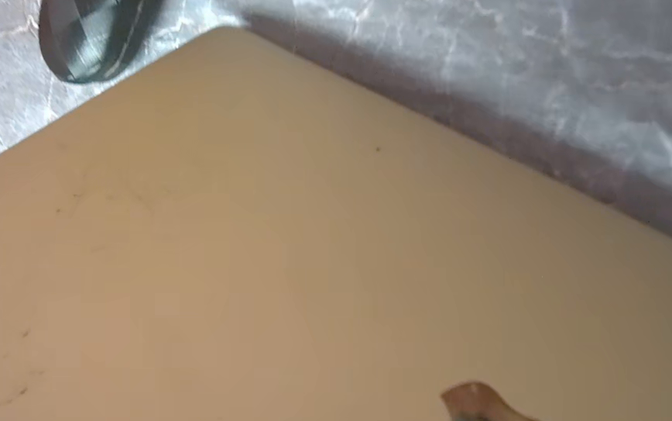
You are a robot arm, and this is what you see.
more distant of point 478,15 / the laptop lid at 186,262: point 478,15
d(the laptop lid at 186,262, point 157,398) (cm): 3.7
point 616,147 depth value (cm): 21.1
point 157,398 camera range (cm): 11.9
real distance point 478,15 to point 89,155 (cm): 15.4
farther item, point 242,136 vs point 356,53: point 356,53
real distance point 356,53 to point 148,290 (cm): 13.6
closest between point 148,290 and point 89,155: point 148,290
